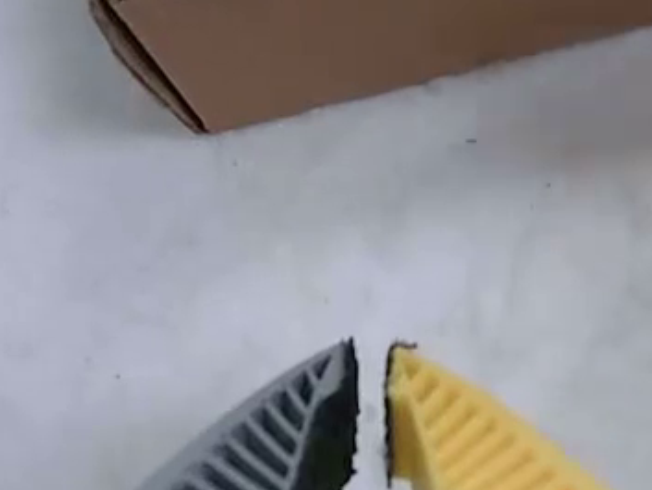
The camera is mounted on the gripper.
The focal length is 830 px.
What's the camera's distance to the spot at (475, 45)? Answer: 17.3 cm
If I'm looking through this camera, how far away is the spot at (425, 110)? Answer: 18.4 cm
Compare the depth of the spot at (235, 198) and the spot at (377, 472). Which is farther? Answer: the spot at (235, 198)
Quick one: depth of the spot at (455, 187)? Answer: 17.6 cm
